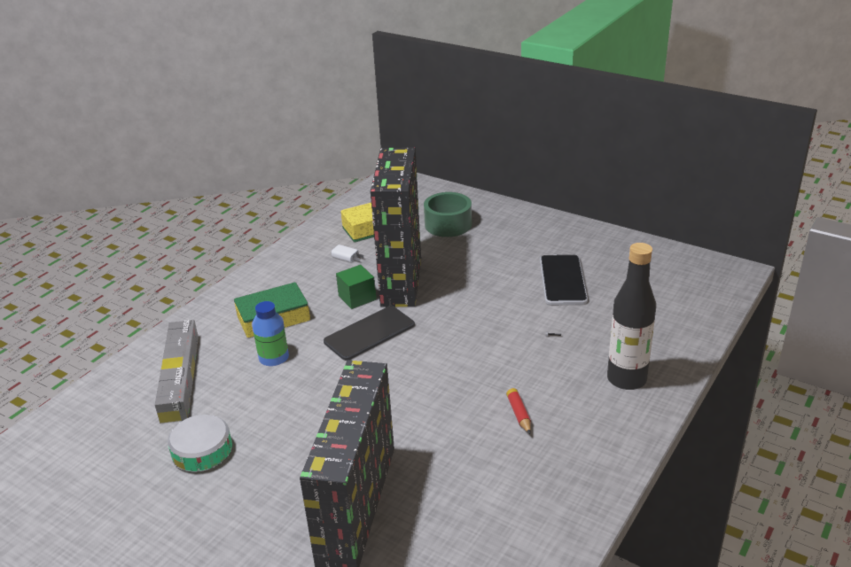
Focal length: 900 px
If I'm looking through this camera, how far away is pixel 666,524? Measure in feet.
6.8 feet

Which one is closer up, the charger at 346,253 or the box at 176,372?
the box

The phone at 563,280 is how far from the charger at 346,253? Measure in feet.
1.3 feet

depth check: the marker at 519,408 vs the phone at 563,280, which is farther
the phone

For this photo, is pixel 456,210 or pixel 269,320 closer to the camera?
pixel 269,320

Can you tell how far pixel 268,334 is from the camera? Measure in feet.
4.6 feet

